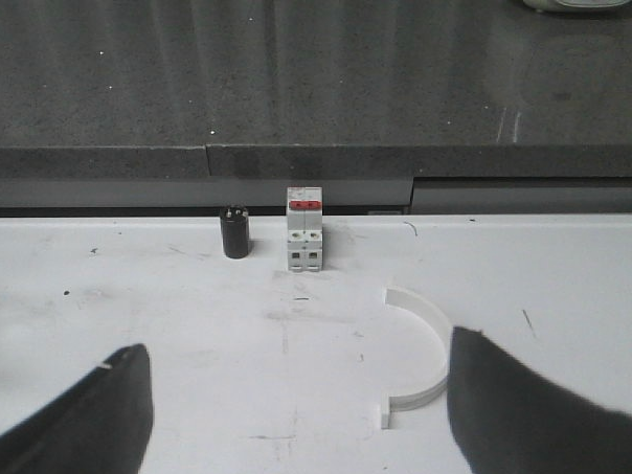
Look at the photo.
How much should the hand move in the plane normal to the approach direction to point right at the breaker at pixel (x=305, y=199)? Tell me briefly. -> Move 0.005 metres to the right and 0.071 metres down.
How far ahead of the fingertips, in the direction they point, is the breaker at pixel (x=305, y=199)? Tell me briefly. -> Looks like 0.393 metres.
